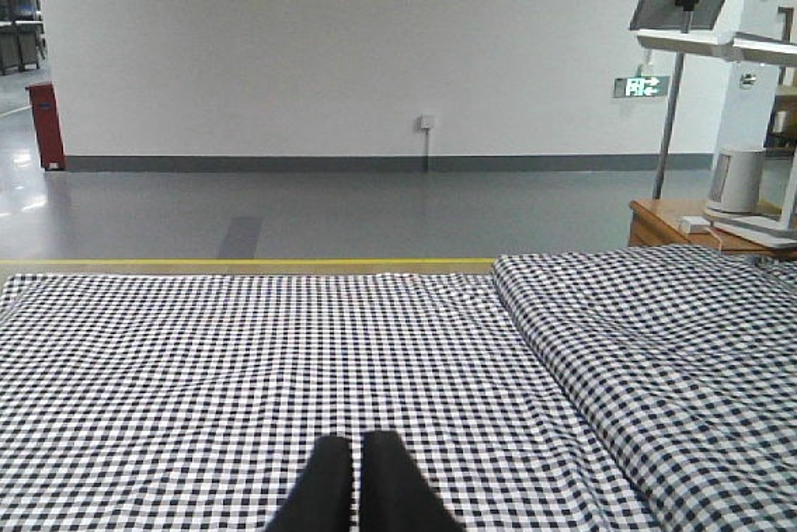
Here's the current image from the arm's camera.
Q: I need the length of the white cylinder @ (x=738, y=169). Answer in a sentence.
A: I'd guess 0.17 m.
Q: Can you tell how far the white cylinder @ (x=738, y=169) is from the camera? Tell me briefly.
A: Around 1.86 m.
